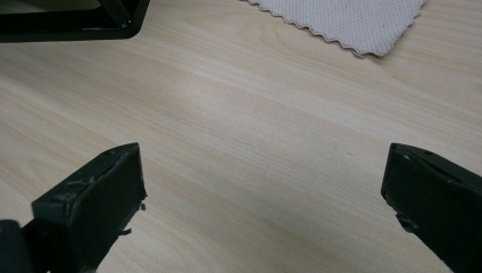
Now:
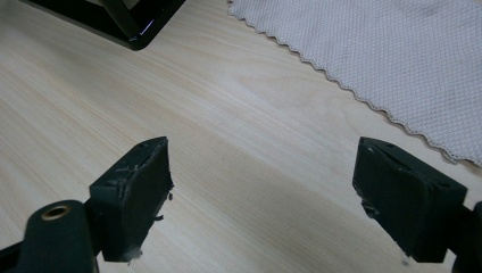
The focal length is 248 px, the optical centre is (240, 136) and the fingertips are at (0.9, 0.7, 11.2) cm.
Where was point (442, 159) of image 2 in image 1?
[353, 57]
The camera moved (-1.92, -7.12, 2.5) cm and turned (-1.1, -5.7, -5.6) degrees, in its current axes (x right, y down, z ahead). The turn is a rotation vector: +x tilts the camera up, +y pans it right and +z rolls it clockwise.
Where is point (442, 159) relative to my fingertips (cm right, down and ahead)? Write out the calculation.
Match in image 1: (353, 57)
Lens distortion: small
Without the rotation = (353, 57) rotated by (1.1, 5.7, 5.6) degrees = (393, 61)
Parallax in y = 61 - 159 = -98 px
Pixels from centre = 61 - 136 = -75 px
Depth = (focal length × move down - pixels from centre × move ahead) / parallax = (248 × (-7.12) - (-75) × 2.5) / (-98) = (-1765.76 - (-187.5)) / (-98) = -1578.26 / (-98) = 16.1 cm
Right of the camera ≈ 13.3 cm
Down from the camera ≈ 1.5 cm
From the fingertips = (right, down, depth) - fingertips = (13.3, 1.5, 16.1) - (0.9, 0.7, 11.2) = (12.4, 0.8, 4.9) cm
Would closing now pinch that exact spot? no
